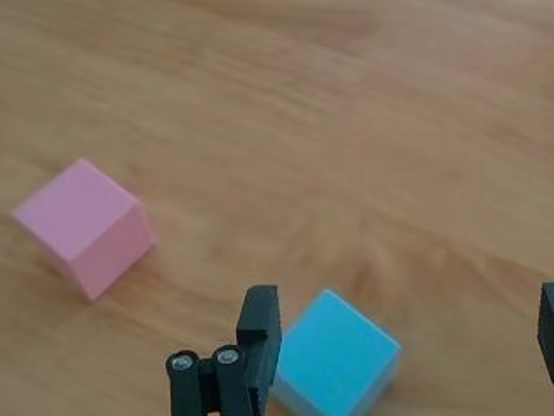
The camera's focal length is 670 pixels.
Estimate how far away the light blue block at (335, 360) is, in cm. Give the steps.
Real size: about 3.8 cm
Edge pixels: (294, 415), (368, 318)
Apparent size = sqrt((368 - 294)^2 + (415 - 318)^2) = 122 px
Depth = focal length * real size / apparent size = 670 * 3.8 / 122 = 20.9 cm
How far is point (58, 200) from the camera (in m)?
0.226
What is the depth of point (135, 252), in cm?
24.4
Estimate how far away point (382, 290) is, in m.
0.246
